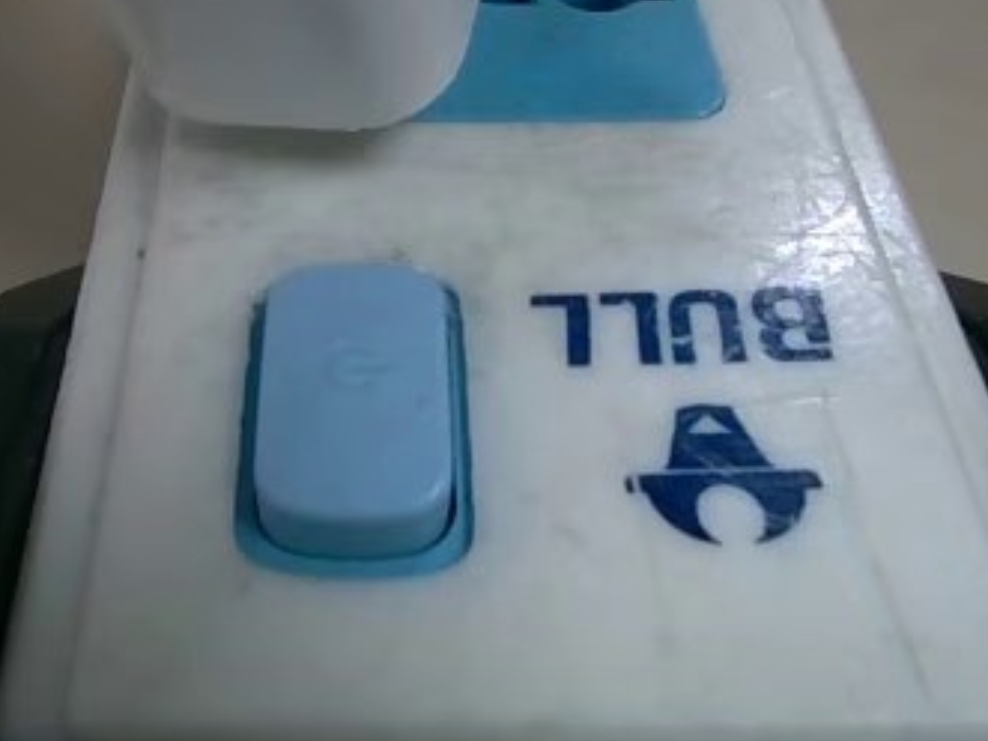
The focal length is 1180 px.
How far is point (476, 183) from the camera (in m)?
0.078
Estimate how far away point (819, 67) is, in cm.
8.5
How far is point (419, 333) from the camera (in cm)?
6.7
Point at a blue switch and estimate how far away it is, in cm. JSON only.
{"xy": [353, 470], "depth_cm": 6.2}
